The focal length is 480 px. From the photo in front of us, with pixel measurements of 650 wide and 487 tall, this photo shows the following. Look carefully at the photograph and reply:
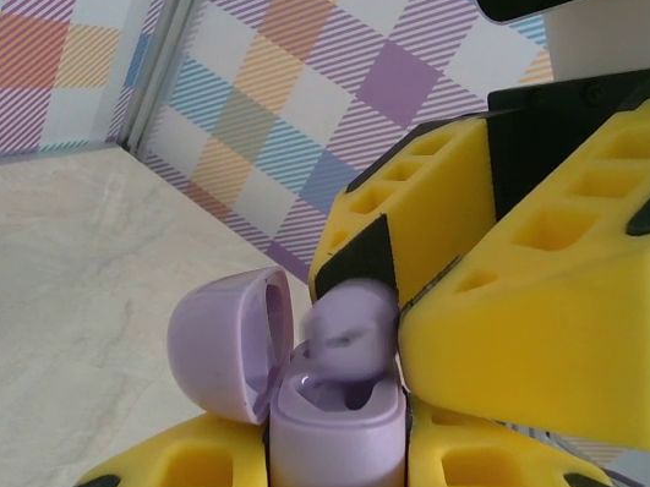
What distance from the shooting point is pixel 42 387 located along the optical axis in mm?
386

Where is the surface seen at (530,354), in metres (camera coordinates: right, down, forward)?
(0.029, 0.016, 0.068)

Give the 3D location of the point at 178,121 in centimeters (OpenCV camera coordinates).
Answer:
(-24.1, -20.0, 79.4)

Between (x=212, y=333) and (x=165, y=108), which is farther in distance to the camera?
(x=165, y=108)

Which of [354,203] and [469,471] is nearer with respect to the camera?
[469,471]

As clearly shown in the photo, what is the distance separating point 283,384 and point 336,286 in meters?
0.02

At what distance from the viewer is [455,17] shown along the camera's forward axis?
23.95 inches

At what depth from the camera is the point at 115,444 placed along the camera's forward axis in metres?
0.38

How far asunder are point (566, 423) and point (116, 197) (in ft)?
2.16

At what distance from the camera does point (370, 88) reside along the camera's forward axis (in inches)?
26.45

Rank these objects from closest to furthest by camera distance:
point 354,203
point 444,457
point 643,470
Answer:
1. point 444,457
2. point 354,203
3. point 643,470

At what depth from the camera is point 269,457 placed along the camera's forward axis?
0.220 feet

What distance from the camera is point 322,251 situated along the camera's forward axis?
0.338 ft

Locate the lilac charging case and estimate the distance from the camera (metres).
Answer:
(334,443), 0.061 metres

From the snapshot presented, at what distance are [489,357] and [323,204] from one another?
681 mm

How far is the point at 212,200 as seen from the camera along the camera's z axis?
81.3 cm

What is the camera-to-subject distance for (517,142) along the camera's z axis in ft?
0.40

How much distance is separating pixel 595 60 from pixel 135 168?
700 millimetres

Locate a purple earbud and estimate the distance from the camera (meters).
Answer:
[350, 324], 0.076 meters
